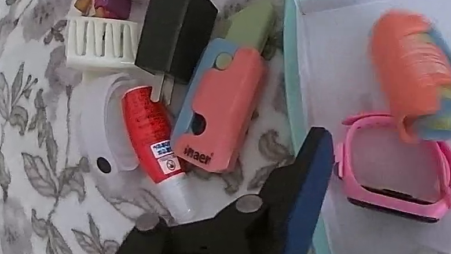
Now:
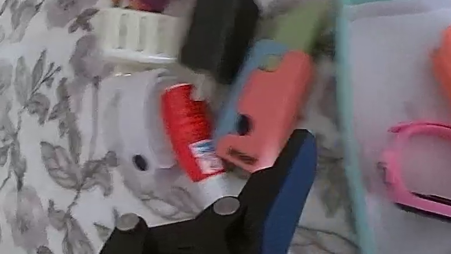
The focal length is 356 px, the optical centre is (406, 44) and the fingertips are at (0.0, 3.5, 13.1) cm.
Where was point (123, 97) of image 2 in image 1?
[88, 103]
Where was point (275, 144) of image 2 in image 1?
[227, 141]
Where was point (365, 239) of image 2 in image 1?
[320, 236]
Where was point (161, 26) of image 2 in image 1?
[121, 32]
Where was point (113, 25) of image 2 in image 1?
[77, 33]
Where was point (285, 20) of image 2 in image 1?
[236, 18]
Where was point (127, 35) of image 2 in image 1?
[89, 42]
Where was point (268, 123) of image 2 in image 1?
[220, 121]
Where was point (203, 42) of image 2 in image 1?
[156, 44]
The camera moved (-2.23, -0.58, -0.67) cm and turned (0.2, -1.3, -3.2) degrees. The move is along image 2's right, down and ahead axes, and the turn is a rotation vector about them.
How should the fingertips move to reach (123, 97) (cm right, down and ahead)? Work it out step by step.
Match in image 1: (88, 103)
Lens distortion: too large to triangulate
Depth ≈ 14.0 cm
Right of the camera ≈ -14.7 cm
Down from the camera ≈ 2.7 cm
Offset = (right, down, depth) - fingertips = (-14.7, 2.7, 14.0) - (0.0, 3.5, 13.1) = (-14.7, -0.8, 0.9) cm
Is that point where the fingertips would close? no
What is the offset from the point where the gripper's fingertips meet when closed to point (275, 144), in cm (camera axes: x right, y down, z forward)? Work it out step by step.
Match in image 1: (227, 141)
Lens distortion: too large to triangulate
Depth ≈ 16.9 cm
Right of the camera ≈ -6.7 cm
Down from the camera ≈ 5.1 cm
Offset = (right, down, depth) - fingertips = (-6.7, 5.1, 16.9) - (0.0, 3.5, 13.1) = (-6.7, 1.6, 3.8) cm
Is that point where the fingertips would close? no
